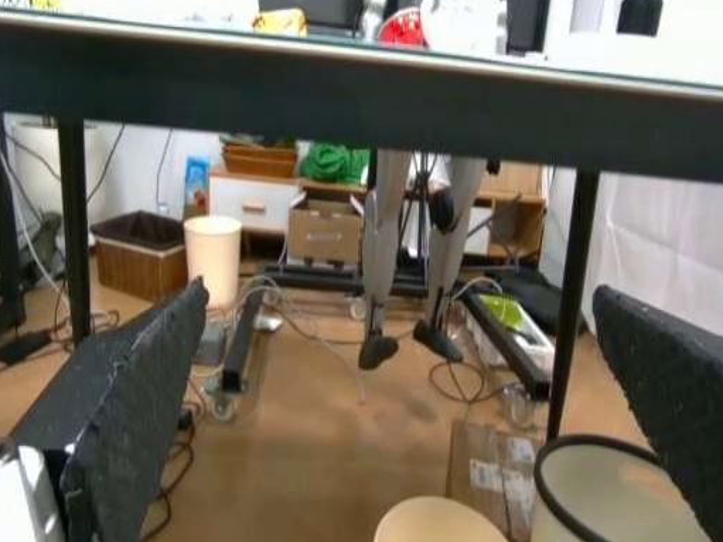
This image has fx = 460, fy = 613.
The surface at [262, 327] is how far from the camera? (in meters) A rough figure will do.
Approximately 1.9 m.
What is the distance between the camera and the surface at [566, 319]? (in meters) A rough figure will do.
I'd say 1.1 m.
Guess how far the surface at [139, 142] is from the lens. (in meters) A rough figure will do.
The surface at [139, 142] sits about 2.6 m away.
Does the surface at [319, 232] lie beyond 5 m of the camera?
no
